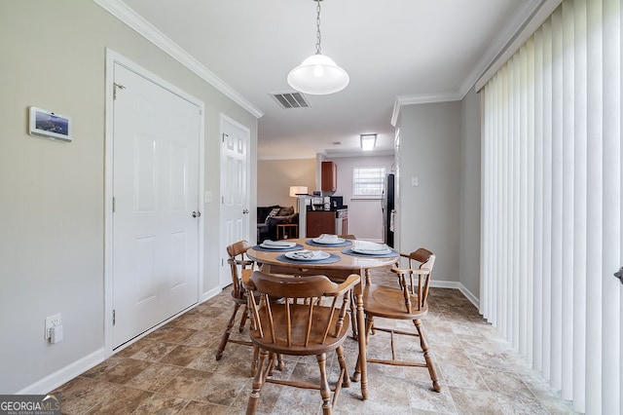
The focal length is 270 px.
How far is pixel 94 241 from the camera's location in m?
1.73

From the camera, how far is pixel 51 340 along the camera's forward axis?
4.88ft

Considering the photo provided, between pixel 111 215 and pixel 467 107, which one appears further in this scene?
pixel 467 107

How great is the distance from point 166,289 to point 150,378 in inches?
33.9

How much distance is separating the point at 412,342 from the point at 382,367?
0.46 metres

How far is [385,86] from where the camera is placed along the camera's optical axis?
312 centimetres

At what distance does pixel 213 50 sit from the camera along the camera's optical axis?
2.41 metres

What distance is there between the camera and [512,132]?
6.70 ft

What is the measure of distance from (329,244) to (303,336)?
2.84 feet

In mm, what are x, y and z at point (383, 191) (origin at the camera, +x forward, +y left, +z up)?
(6953, -1870, 420)

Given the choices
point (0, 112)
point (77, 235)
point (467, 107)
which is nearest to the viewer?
point (0, 112)

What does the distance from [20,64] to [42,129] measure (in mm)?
316

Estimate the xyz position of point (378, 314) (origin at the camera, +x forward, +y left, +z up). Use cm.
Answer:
(152, -38, -61)

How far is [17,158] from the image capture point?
1.34 meters

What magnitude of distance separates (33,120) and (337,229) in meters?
5.50

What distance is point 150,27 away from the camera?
2072 millimetres

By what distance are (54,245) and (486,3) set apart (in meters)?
3.09

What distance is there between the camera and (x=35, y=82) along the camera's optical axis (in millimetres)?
1410

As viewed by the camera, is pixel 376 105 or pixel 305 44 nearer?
pixel 305 44

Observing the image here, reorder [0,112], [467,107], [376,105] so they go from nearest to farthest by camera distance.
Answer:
[0,112], [467,107], [376,105]

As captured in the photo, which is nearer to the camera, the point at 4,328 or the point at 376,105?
the point at 4,328

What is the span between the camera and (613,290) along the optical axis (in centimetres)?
114

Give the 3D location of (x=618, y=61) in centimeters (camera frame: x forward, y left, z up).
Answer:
(113, -131, 62)
